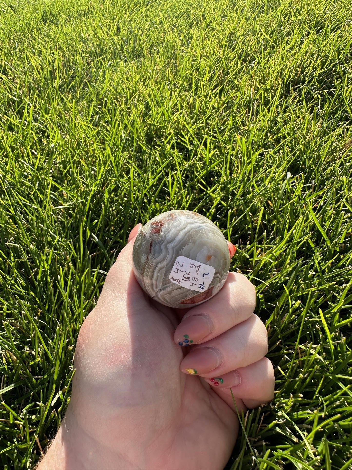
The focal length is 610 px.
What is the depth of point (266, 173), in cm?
39.5
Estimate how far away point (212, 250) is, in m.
0.29
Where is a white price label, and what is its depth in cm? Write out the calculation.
Pixel: (191, 274)
Endpoints: (172, 269), (212, 279)
Apparent size = sqrt((212 - 172)**2 + (279 - 269)**2) = 41 px
Actual size ~ 2.0 cm
Depth = focal length * actual size / apparent size = 610 * 2.0 / 41 = 29.8 cm
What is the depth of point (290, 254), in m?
0.34
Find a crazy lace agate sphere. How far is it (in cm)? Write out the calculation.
Pixel: (180, 258)
Endpoints: (141, 227), (219, 289)
Apparent size = sqrt((219 - 141)**2 + (289 - 227)**2) = 100 px
Actual size ~ 4.8 cm
Depth = focal length * actual size / apparent size = 610 * 4.8 / 100 = 29.3 cm
